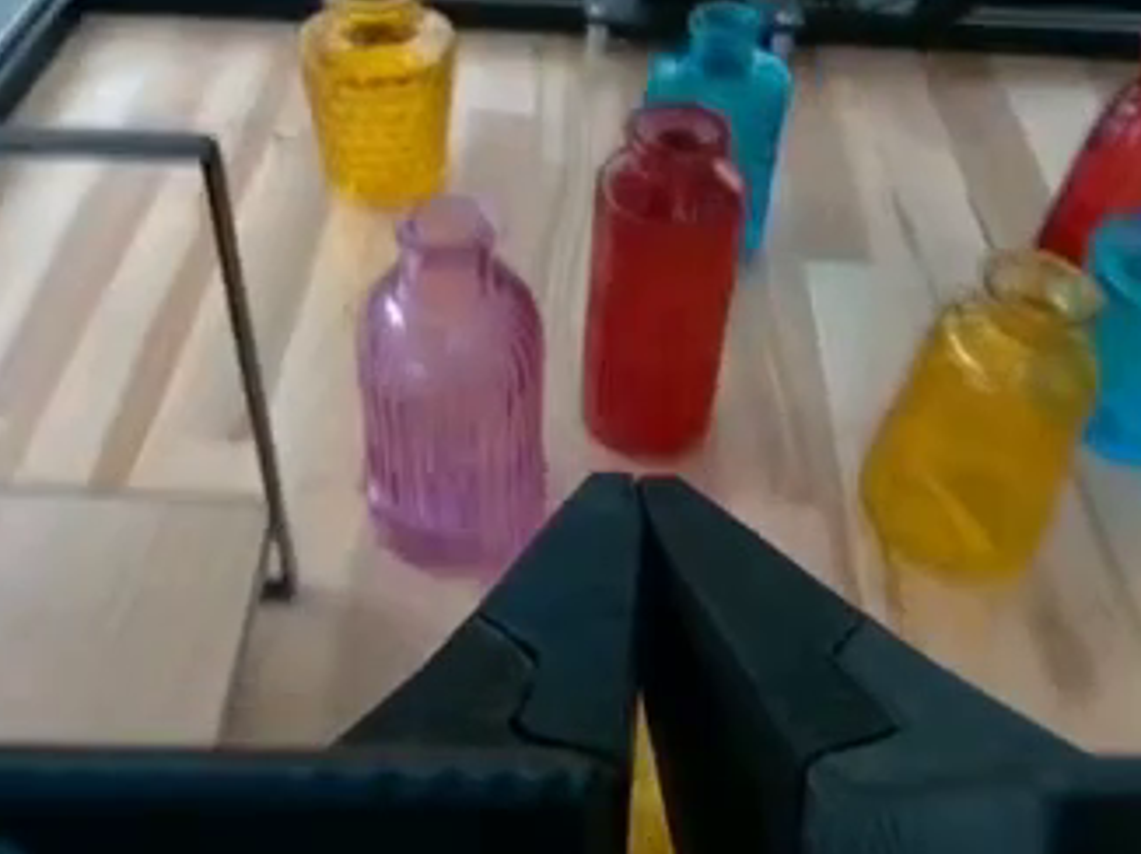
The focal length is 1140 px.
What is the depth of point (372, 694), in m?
0.359
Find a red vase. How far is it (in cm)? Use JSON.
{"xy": [1132, 173], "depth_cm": 48.6}
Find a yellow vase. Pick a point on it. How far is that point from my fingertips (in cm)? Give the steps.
Where the fingertips would meet: pixel (647, 525), depth ~ 11.0 cm
Yellow vase: pixel (967, 463), depth ~ 36.8 cm
Ahead = object depth - fingertip depth = 36.8 - 11.0 = 25.8 cm
Right of the fingertips ~ 12.8 cm
Down from the fingertips ~ 2.5 cm
Total distance = sqrt(ahead**2 + right**2 + down**2) = sqrt(25.8**2 + 12.8**2 + 2.5**2) = 28.9 cm
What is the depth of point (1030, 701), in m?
0.361
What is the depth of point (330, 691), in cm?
35.9
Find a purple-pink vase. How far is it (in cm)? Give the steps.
Location: (453, 323)
Opposite edges: (362, 387), (541, 383)
Size in the image = sqrt((541 - 362)**2 + (387 - 383)**2) = 179 px
Actual size ~ 5.6 cm
Distance = focal length * actual size / size in the image = 1140 * 5.6 / 179 = 35.7 cm
